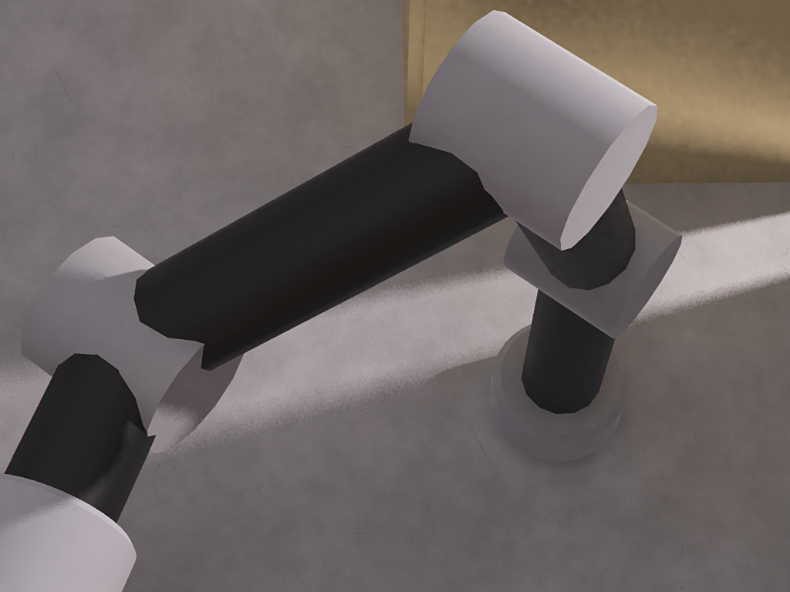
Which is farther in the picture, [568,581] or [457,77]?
[568,581]

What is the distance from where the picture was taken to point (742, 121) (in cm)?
90.0

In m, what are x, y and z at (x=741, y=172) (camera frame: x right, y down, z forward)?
(0.199, -0.071, 0.949)

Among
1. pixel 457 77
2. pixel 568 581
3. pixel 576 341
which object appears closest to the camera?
pixel 457 77

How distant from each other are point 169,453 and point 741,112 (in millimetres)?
359

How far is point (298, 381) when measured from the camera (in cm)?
90.4

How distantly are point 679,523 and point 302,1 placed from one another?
0.39 metres

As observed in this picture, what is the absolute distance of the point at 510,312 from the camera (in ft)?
3.03

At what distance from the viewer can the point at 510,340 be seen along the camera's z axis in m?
0.88

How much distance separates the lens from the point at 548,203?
0.51 meters

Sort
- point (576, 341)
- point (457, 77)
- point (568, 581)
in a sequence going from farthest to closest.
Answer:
point (568, 581) > point (576, 341) > point (457, 77)

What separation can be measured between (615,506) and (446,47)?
0.843 feet

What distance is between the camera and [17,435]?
2.917 feet

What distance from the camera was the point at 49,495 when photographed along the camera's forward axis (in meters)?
0.53

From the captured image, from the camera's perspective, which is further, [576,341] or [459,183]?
[576,341]

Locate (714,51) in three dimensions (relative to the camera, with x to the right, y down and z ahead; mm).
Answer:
(162, -124, 839)

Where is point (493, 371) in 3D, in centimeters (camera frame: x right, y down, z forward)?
(5.2, 4.0, 87.3)

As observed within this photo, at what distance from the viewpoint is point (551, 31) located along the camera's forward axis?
0.82 meters

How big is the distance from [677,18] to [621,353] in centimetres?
19.6

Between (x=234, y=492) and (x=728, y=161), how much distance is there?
0.33 metres

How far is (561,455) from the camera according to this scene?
872 millimetres

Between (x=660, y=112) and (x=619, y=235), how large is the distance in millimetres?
256
